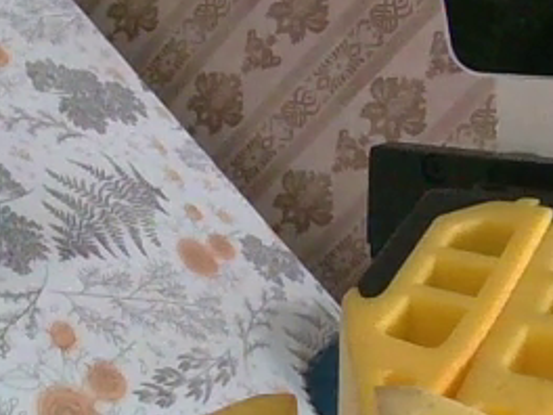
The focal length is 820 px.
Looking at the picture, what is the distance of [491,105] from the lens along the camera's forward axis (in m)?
0.745

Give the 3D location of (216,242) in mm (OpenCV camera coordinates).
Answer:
(-51, 28, 717)

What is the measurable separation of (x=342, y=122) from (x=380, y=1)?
12.5cm

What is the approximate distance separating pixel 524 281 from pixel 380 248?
0.195 feet

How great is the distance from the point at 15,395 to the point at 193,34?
0.490 meters

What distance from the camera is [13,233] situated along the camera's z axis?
1.818 ft

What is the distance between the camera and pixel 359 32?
0.784 metres

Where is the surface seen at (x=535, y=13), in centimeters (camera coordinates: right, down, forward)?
(5.0, -3.7, 15.2)

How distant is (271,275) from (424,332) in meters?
0.613

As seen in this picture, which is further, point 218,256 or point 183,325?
point 218,256

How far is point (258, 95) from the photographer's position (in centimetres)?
84.3

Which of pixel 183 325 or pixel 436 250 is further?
pixel 183 325

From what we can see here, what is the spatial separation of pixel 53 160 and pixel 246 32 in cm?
28.0

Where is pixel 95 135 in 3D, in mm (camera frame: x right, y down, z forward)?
(-154, -63, 703)

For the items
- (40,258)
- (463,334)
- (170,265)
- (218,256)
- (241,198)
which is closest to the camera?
(463,334)

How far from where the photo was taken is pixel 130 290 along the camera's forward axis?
0.595 m

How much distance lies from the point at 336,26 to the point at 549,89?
0.638 metres

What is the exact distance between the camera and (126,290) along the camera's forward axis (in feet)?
1.947

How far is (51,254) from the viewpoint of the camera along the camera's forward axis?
0.567m

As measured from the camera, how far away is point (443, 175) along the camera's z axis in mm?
175

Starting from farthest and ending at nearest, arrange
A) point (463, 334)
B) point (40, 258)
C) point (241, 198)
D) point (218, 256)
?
point (241, 198), point (218, 256), point (40, 258), point (463, 334)

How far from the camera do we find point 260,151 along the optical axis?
33.61 inches
